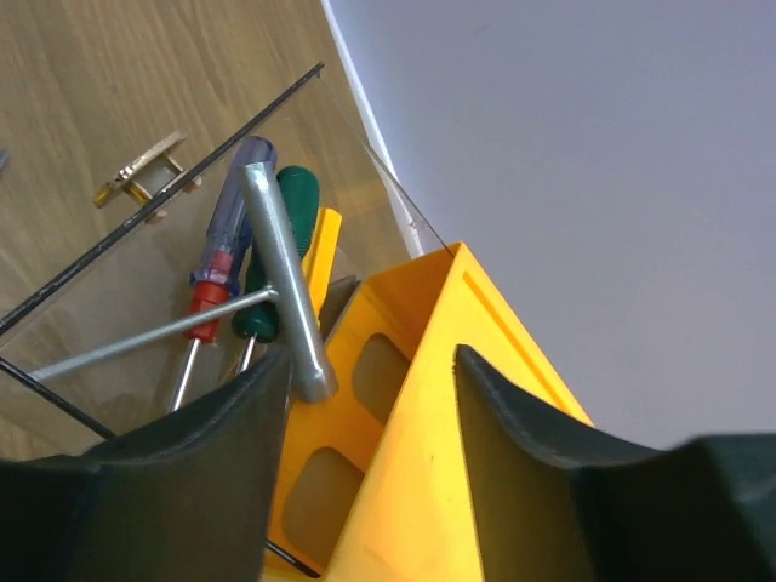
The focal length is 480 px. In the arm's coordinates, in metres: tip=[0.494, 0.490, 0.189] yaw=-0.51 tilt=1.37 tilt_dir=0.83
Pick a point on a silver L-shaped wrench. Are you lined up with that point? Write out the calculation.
Silver L-shaped wrench: at (285, 285)
Going straight down, the gripper lands at: (148, 413)
Offset right in the image ≈ 0.000 m
Offset up in the image ≈ 0.040 m
Image right, in the arm's axes = (cos(yaw), sin(yaw)) = (cos(-0.51), sin(-0.51)) = (0.873, -0.488)
Image up, in the arm's axes = (-sin(yaw), cos(yaw)) = (0.488, 0.873)
Move = offset right × image right + offset up × image up = 0.000 × (0.873, -0.488) + 0.040 × (0.488, 0.873) = (0.020, 0.035) m
Goal = tip + move = (0.494, 0.490) + (0.020, 0.035) = (0.514, 0.525) m
Length of the move = √(0.020² + 0.035²) = 0.040 m
Lined up (within 0.02 m)? 0.040 ≥ 0.02, so no
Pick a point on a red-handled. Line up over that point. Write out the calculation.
Red-handled: at (218, 273)
Going straight down, the gripper lands at: (148, 413)
Offset right in the image ≈ -0.020 m, ignoring height (the point only appears right of the landing spot because of the viewpoint)
Offset up in the image ≈ 0.044 m
Image right, in the arm's axes = (cos(yaw), sin(yaw)) = (cos(-0.51), sin(-0.51)) = (0.873, -0.488)
Image up, in the arm's axes = (-sin(yaw), cos(yaw)) = (0.488, 0.873)
Move = offset right × image right + offset up × image up = -0.020 × (0.873, -0.488) + 0.044 × (0.488, 0.873) = (0.004, 0.048) m
Goal = tip + move = (0.494, 0.490) + (0.004, 0.048) = (0.498, 0.538) m
Length of the move = √(0.004² + 0.048²) = 0.048 m
Lined up before moving (within 0.02 m)? 0.048 ≥ 0.02, so no
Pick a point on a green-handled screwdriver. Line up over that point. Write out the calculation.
Green-handled screwdriver: at (300, 199)
Going straight down, the gripper lands at: (148, 413)
Offset right in the image ≈ 0.009 m
Offset up in the image ≈ 0.089 m
Image right, in the arm's axes = (cos(yaw), sin(yaw)) = (cos(-0.51), sin(-0.51)) = (0.873, -0.488)
Image up, in the arm's axes = (-sin(yaw), cos(yaw)) = (0.488, 0.873)
Move = offset right × image right + offset up × image up = 0.009 × (0.873, -0.488) + 0.089 × (0.488, 0.873) = (0.051, 0.073) m
Goal = tip + move = (0.494, 0.490) + (0.051, 0.073) = (0.545, 0.563) m
Length of the move = √(0.051² + 0.073²) = 0.089 m
Lined up before moving (within 0.02 m)? 0.089 ≥ 0.02, so no
